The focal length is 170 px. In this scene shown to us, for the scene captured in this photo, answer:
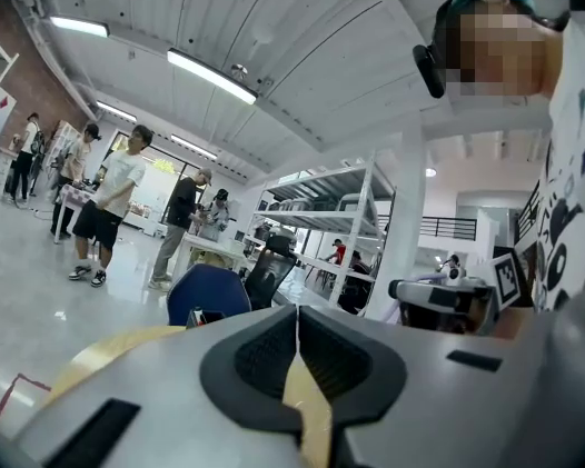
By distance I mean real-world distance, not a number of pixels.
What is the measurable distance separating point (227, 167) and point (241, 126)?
2.43 m

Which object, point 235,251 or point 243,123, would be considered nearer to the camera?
point 235,251

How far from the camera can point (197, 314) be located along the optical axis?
34.6 cm

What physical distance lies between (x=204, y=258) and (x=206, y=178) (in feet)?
4.59

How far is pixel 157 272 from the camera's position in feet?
5.96

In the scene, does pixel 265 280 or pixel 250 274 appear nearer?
pixel 265 280

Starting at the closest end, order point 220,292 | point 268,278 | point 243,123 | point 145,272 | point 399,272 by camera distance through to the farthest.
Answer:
point 220,292, point 399,272, point 268,278, point 145,272, point 243,123

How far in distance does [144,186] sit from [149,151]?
1074mm

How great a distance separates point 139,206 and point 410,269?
6380 millimetres

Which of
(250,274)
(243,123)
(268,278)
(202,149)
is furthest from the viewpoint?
(202,149)

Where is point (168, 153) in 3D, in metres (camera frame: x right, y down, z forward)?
(-3.896, -2.451, 4.244)

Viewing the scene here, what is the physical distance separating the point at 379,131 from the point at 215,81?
213.6cm

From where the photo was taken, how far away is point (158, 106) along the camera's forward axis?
252.3cm

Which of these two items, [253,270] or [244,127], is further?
[244,127]

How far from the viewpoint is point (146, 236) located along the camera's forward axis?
408.9 centimetres

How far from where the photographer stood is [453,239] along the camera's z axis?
5146 mm

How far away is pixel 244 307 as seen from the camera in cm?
92.4

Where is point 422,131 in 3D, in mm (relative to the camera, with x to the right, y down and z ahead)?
(1399, -1089, 1349)

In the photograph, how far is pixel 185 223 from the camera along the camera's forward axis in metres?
1.99

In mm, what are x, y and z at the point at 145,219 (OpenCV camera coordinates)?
(-4499, -382, 4190)

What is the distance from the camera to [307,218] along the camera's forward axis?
1.92 metres

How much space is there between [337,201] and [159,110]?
428.5cm

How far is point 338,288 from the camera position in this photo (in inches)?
44.85
